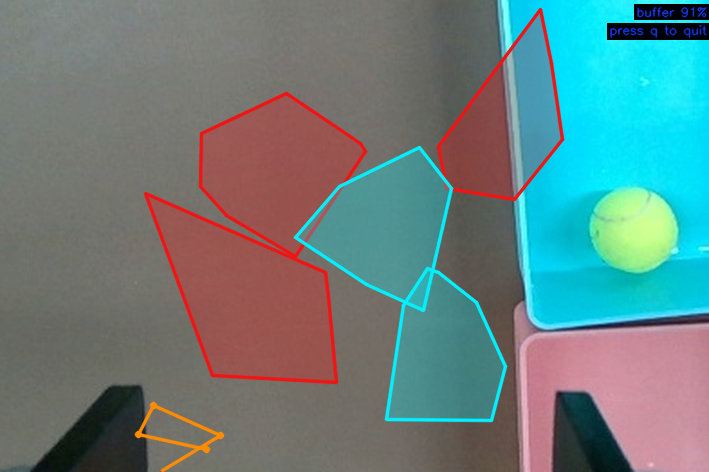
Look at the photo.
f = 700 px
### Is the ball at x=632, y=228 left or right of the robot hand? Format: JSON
{"result": "right"}

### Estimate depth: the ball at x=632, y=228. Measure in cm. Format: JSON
{"result_cm": 54.6}

